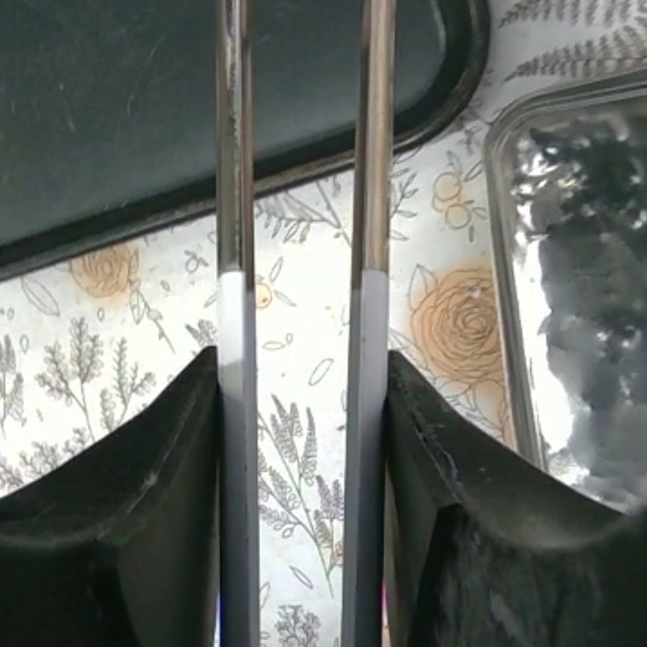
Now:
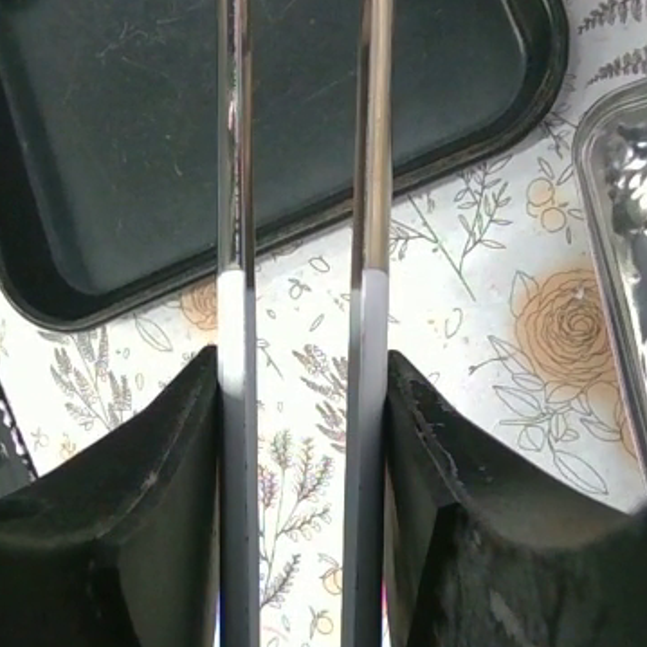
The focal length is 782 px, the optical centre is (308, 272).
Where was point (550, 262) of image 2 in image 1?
[451, 258]
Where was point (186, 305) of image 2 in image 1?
[76, 269]
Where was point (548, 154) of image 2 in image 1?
[458, 148]
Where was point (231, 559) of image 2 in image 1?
on the gripper
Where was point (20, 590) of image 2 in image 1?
on the gripper
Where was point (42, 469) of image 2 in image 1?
out of view
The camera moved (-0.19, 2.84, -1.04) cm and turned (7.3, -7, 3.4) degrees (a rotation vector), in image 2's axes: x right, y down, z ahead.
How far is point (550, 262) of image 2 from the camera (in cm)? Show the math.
Match in image 1: (451, 258)
Lens distortion: small
With the camera's turn undone = (451, 258) rotated by (-7.3, 7, -3.4) degrees = (555, 347)
Disparity in y = 347 − 262 = 85 px
Pixels from centre = 347 − 272 = 75 px
Depth = (focal length × move down − pixels from centre × move ahead) ÷ disparity = (782 × 2.84 − 75 × (-1.04)) ÷ 85 = (2220.88 − (-78)) ÷ 85 = 2298.88 ÷ 85 = 27.0 cm
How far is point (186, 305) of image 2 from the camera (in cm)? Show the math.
Match in image 1: (76, 269)
Lens distortion: small
With the camera's turn undone = (76, 269) rotated by (-7.3, 7, -3.4) degrees = (178, 379)
Disparity in y = 379 − 305 = 74 px
Pixels from centre = 379 − 272 = 107 px
Depth = (focal length × move down − pixels from centre × move ahead) ÷ disparity = (782 × 2.84 − 107 × (-1.04)) ÷ 74 = (2220.88 − (-111.28)) ÷ 74 = 2332.16 ÷ 74 = 31.5 cm
